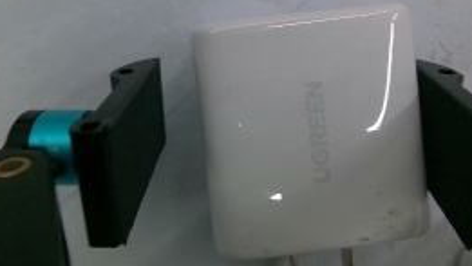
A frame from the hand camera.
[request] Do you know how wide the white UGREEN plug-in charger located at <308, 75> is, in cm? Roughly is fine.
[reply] Close to 4 cm.
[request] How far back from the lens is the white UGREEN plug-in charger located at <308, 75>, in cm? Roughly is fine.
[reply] The white UGREEN plug-in charger located at <308, 75> sits about 8 cm away.
